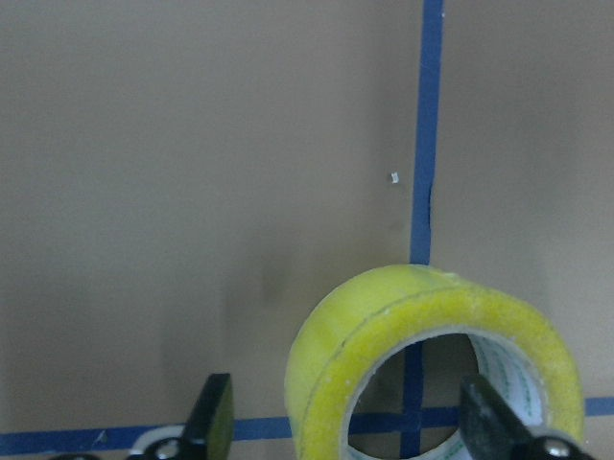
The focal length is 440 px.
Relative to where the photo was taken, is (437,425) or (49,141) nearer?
(49,141)

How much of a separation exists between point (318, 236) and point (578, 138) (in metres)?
0.136

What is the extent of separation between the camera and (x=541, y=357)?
16.7 centimetres

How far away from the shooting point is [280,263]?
197mm

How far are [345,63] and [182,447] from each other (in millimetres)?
160

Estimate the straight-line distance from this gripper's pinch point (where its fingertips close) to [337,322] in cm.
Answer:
2.5

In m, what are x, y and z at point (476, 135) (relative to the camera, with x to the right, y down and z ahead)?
(0.078, -0.045, 0.207)

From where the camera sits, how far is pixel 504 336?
0.165 meters

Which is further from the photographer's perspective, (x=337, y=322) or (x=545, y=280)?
(x=545, y=280)

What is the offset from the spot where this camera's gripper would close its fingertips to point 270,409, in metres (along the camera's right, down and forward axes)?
(-0.030, 0.023, 0.042)

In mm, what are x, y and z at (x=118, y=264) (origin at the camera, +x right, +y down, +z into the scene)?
(-80, 14, 187)

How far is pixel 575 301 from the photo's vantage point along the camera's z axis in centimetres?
22.3

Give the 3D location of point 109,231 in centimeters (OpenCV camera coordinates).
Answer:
(-8.3, 0.0, 18.5)

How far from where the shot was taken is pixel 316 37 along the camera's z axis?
0.192 m

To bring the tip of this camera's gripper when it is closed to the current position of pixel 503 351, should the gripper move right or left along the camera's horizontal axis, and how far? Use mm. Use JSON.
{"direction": "right", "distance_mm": 66}

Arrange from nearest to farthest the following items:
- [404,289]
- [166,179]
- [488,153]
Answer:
[404,289] < [166,179] < [488,153]

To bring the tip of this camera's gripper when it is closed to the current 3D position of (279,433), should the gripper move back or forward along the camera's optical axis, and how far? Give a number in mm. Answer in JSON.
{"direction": "forward", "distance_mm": 43}

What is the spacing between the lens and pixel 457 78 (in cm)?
20.4

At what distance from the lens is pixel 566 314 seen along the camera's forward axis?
0.223 meters

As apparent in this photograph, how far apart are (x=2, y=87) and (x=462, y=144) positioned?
196 millimetres

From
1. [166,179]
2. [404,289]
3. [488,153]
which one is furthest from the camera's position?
[488,153]

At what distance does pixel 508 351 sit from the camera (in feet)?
0.562

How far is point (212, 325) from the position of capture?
19.5cm

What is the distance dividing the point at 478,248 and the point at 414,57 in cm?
9.3

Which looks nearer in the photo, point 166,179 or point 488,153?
point 166,179

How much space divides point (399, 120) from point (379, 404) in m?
0.133

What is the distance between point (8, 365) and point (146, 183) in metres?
0.094
